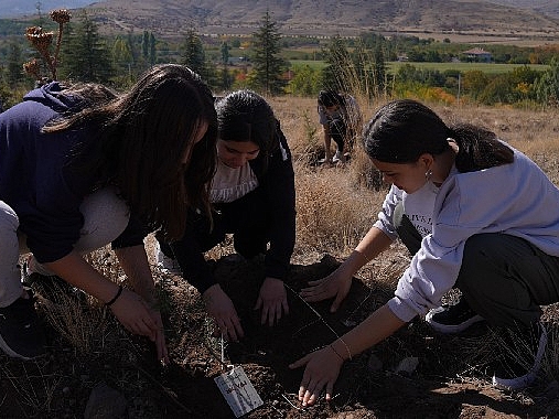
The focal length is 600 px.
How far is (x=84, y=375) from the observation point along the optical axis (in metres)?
2.02

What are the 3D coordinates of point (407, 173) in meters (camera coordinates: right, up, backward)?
(0.39, 0.11, -1.83)

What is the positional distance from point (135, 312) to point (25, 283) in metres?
0.59

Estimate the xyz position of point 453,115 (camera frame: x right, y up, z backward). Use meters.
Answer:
(2.66, 1.44, -9.21)

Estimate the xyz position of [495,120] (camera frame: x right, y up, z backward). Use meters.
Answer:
(3.46, 1.42, -9.65)

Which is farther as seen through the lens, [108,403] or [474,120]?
[474,120]

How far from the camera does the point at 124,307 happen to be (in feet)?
6.16

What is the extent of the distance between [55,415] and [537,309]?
5.31 ft

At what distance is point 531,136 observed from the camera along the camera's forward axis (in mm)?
7582

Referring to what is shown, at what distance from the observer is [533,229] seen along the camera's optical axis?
1.97m

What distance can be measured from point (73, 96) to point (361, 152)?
10.2ft

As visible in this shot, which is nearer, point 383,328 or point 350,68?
point 383,328

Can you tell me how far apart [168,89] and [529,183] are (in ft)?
3.78

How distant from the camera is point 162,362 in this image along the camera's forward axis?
210 centimetres

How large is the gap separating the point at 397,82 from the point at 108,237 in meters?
7.76

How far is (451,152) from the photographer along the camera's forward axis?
1905 mm

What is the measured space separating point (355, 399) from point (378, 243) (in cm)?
64

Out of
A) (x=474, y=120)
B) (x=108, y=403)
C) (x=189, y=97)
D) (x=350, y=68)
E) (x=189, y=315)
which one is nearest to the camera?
(x=189, y=97)

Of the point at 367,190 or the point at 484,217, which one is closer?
the point at 484,217

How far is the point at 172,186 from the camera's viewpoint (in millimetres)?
1731

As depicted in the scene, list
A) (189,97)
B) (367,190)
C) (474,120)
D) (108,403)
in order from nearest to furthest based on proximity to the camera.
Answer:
(189,97)
(108,403)
(367,190)
(474,120)

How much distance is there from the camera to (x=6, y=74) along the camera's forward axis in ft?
86.8

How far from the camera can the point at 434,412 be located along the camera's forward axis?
1818 millimetres
